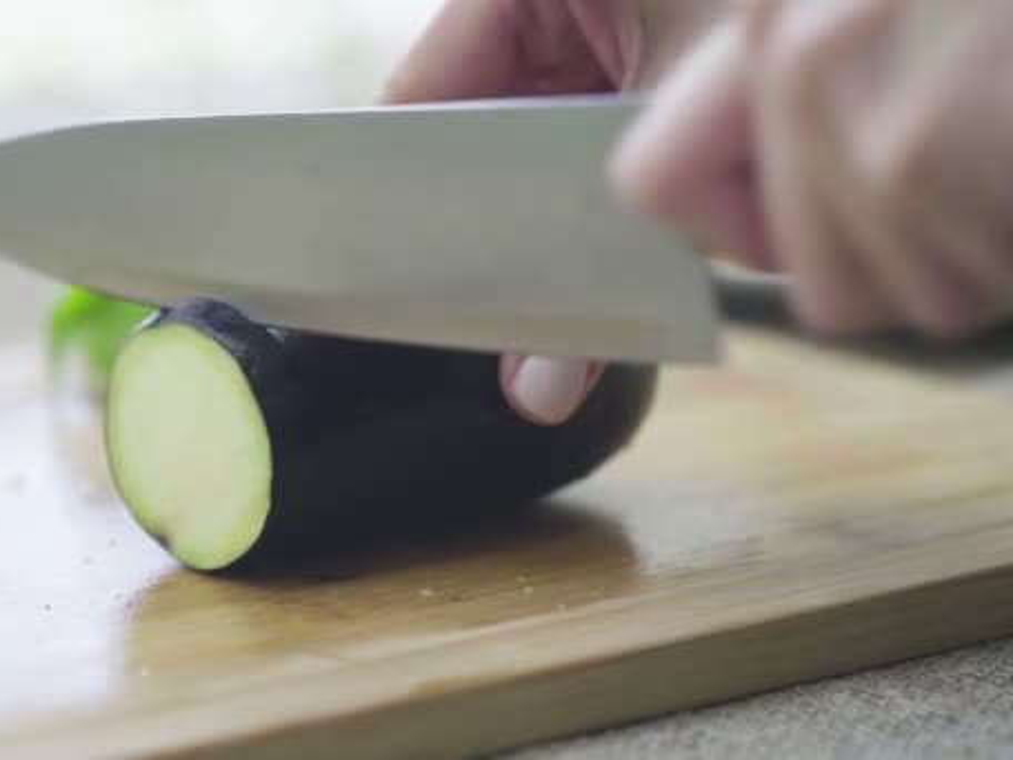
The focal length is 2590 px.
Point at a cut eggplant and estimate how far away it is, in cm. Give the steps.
Pixel: (327, 434)
Endpoints: (105, 434), (629, 438)
Span in pixels = √((629 - 105)² + (438 - 434)²) = 524 px
Real span ≈ 11.7 cm
Depth = focal length × real span / span in pixels = 2590 × 11.7 / 524 = 57.8 cm
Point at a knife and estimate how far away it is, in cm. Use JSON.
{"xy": [352, 223], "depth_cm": 54.3}
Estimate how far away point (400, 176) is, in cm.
53.6
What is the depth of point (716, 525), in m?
0.602
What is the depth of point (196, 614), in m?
0.558
